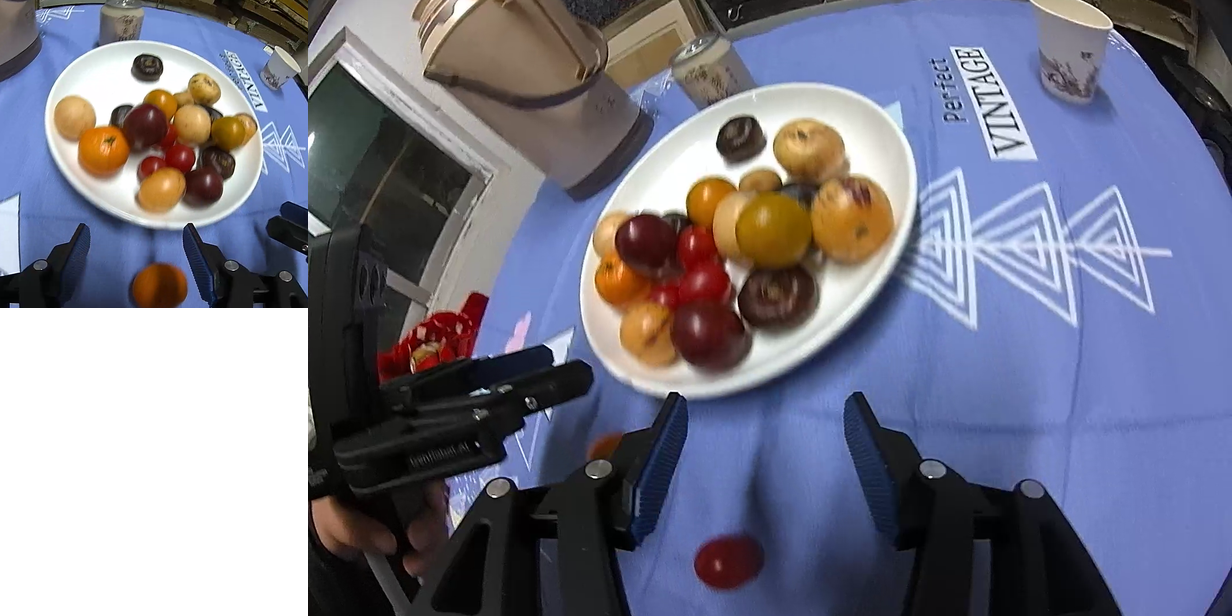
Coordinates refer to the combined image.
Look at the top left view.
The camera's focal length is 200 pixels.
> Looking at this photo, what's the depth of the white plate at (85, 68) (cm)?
22.3 centimeters
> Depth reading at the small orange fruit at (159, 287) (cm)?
12.6 centimeters
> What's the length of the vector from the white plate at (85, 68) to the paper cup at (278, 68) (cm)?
36.6 centimeters
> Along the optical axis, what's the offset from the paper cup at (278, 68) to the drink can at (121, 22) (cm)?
-9.0 centimeters
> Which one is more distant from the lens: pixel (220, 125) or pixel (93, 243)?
Pixel (220, 125)
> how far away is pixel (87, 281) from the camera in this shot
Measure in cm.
14.5 centimeters
